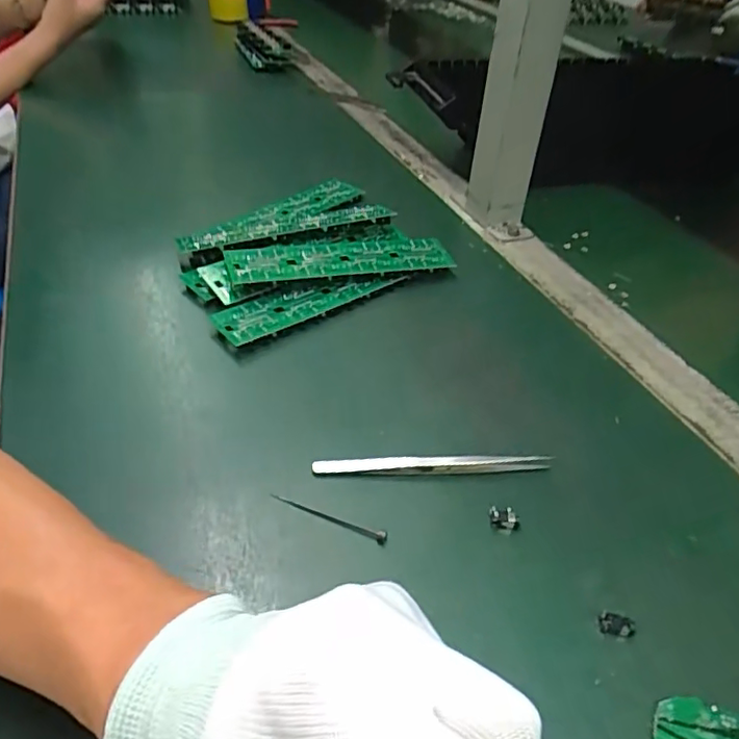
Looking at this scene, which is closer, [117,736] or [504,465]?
[117,736]

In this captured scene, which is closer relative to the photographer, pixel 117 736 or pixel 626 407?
pixel 117 736

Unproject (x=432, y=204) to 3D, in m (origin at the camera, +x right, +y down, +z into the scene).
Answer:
(0.064, -0.168, 0.629)

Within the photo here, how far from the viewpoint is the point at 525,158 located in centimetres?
55.6

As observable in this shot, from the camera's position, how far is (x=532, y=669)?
272 millimetres

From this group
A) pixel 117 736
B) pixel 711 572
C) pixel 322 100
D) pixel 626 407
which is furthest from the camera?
pixel 322 100

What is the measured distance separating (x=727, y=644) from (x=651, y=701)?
0.051 metres

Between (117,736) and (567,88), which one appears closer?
(117,736)

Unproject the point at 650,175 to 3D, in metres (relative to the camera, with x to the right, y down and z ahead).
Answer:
(0.365, -0.253, 0.804)

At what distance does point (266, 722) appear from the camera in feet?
0.477

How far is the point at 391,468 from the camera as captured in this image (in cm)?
34.6

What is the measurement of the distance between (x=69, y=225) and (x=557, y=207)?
0.863m

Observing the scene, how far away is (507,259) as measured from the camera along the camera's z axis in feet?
1.774

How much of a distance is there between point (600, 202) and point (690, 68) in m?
0.272

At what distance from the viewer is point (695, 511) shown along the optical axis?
343mm

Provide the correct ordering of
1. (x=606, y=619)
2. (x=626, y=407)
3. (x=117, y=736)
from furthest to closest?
(x=626, y=407)
(x=606, y=619)
(x=117, y=736)

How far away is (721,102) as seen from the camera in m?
0.761

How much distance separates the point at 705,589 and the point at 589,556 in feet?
0.182

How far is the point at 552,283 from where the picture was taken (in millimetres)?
510

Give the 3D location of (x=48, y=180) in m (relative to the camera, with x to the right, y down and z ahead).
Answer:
(-0.531, -0.312, 1.021)

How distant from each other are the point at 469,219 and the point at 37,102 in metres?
0.659

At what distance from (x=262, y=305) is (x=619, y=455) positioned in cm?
26.0

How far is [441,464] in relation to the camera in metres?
0.350
